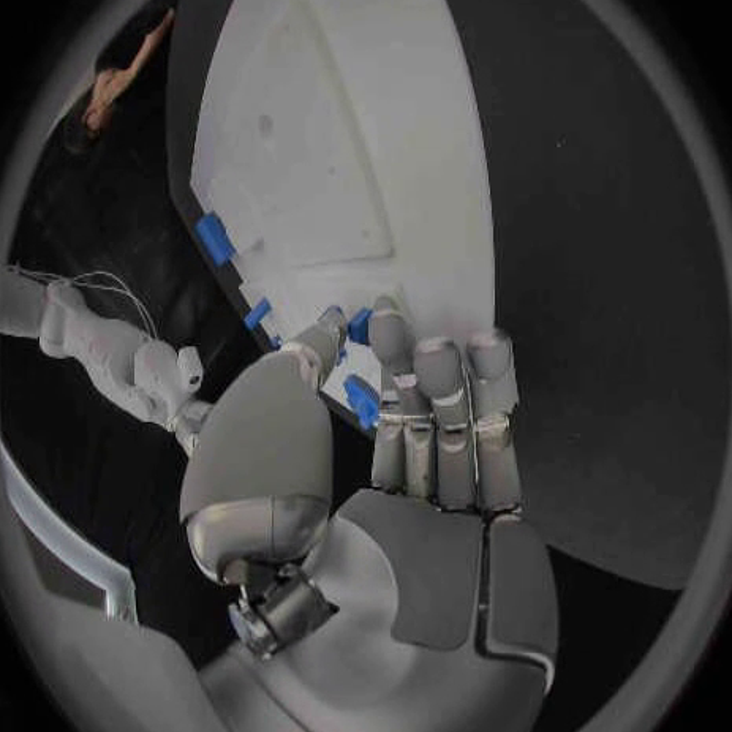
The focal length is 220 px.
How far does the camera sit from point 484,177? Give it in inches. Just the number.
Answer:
2.5
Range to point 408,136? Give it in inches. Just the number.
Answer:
2.7
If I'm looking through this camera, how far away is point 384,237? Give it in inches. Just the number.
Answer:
4.0
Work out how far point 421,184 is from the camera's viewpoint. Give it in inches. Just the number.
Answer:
3.1
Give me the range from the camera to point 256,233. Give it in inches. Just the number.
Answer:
7.1
